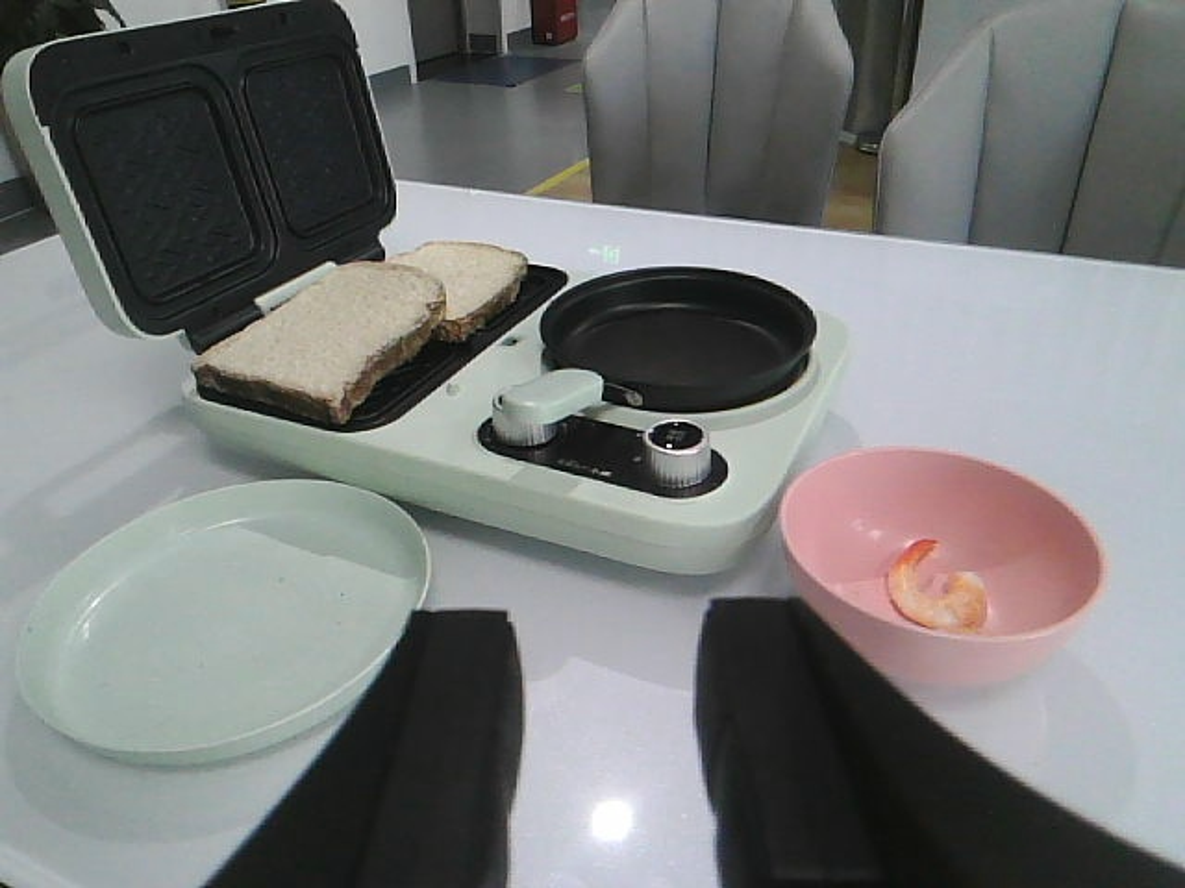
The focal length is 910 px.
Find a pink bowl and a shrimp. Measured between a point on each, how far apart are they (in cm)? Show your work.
Pink bowl: at (854, 509), depth ≈ 45.3 cm
Shrimp: at (960, 609), depth ≈ 41.9 cm
Difference in the image plane ≈ 5.7 cm
Depth difference = 45.3 - 41.9 = 3.4 cm
Straight-line distance = √(difference in the image plane² + depth difference²) = √(5.7² + 3.4²) = 6.6 cm
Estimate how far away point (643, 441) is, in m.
0.435
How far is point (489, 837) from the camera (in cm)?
7.3
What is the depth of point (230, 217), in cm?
58.4
